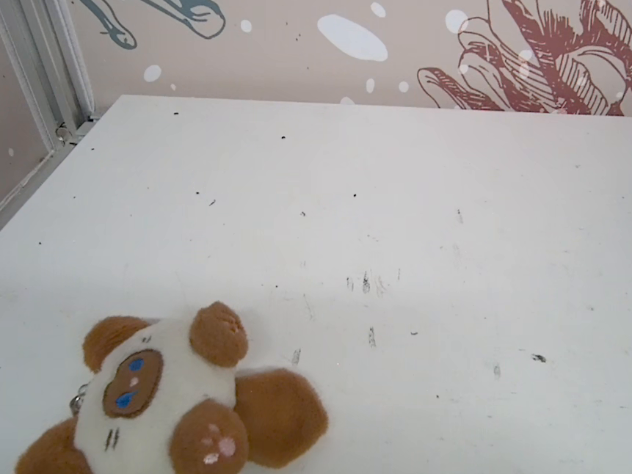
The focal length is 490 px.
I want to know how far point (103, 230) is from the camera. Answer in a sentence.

From the viewpoint of this photo, point (103, 230) is 32.5 centimeters away.

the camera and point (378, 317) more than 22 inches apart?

no

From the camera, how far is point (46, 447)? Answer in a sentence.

Measured from the camera, point (46, 447) is 18.3 centimeters away.

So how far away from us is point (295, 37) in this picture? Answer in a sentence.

The z-distance from the camera to point (295, 37) is 44.4 centimeters.

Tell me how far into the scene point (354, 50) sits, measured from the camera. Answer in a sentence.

The camera sees point (354, 50) at a depth of 44.4 centimeters.

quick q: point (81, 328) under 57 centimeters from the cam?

yes

